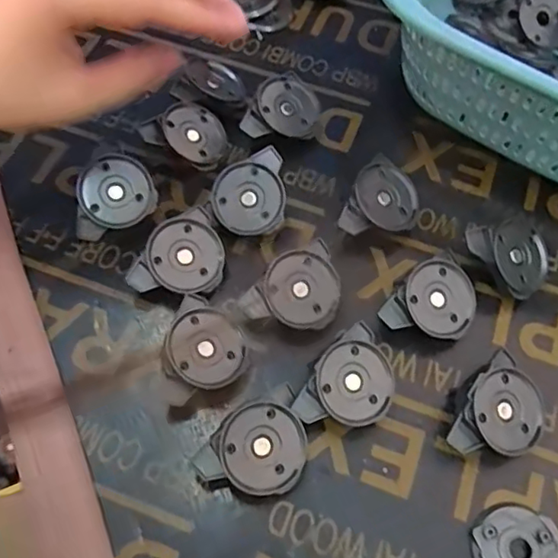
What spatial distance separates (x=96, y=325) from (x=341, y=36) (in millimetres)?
280

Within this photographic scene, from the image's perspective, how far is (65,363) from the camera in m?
0.32

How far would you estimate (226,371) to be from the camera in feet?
1.01

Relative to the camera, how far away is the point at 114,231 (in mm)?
354

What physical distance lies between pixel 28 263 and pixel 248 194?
5.34 inches

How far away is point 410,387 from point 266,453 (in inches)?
3.45

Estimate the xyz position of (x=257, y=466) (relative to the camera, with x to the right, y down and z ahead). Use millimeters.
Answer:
(-10, 89, 282)

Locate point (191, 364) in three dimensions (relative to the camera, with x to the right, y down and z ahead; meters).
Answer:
(-0.044, 0.044, 0.301)

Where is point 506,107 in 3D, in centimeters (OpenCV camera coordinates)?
(13.0, -9.8, 33.8)

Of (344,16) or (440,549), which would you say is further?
(344,16)

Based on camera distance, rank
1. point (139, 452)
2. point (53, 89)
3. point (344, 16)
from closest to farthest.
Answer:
point (53, 89) → point (139, 452) → point (344, 16)

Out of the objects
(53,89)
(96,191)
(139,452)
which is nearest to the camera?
(53,89)

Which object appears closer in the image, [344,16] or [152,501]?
[152,501]

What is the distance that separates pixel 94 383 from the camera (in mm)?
318

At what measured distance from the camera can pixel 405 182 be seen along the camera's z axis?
35.9 centimetres

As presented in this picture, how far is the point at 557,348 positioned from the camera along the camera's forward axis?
333 millimetres

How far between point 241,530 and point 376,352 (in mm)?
110

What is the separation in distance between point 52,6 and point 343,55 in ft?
0.78

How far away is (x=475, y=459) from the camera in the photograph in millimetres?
304

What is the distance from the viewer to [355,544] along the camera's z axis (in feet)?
0.93

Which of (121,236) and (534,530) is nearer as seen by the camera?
(534,530)

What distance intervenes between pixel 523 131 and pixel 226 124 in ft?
0.60

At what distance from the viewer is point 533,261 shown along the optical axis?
34.4cm
